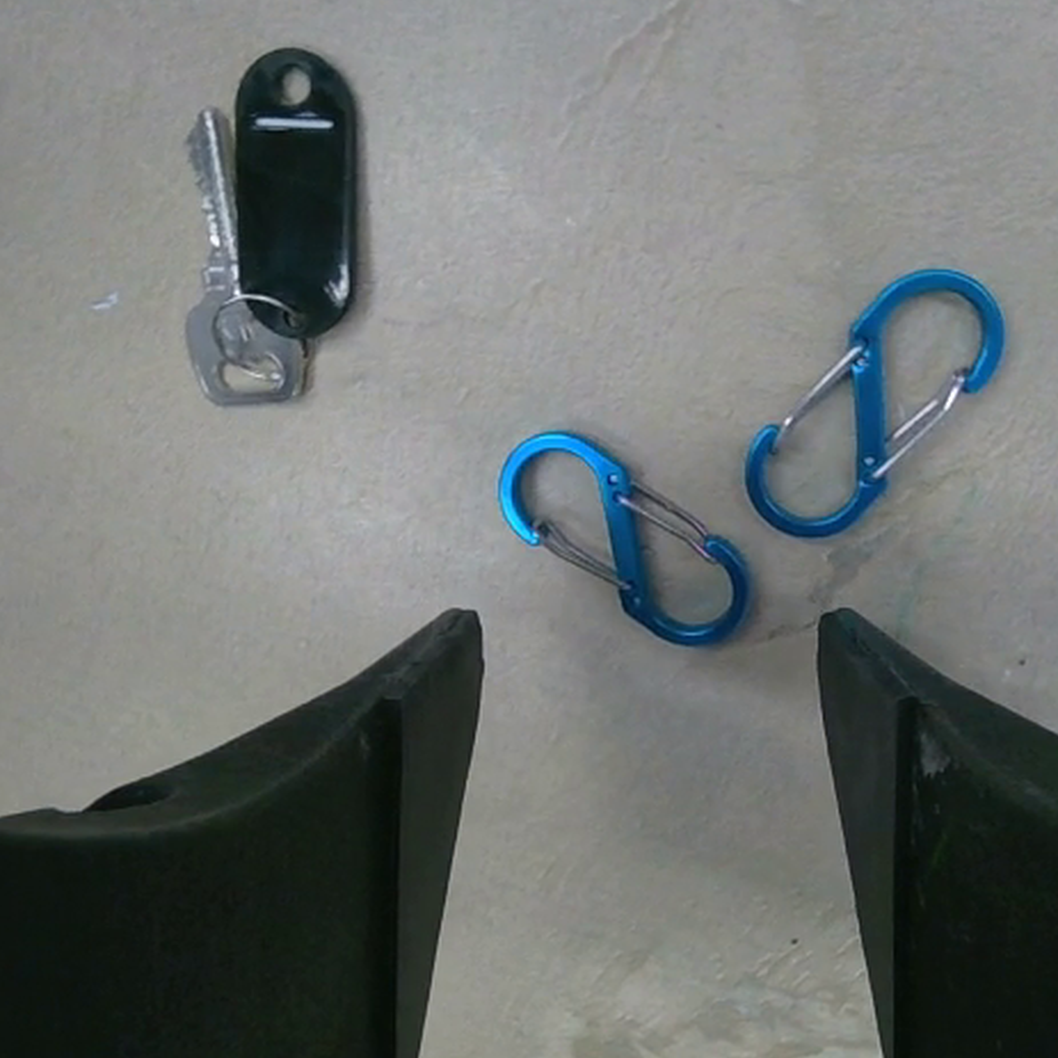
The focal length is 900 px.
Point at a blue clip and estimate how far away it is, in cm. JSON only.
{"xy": [880, 451], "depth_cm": 15.2}
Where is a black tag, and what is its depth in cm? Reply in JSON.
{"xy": [298, 103], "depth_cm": 15.5}
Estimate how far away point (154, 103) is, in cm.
16.2
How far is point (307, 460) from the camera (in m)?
0.18
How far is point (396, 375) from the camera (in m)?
0.17
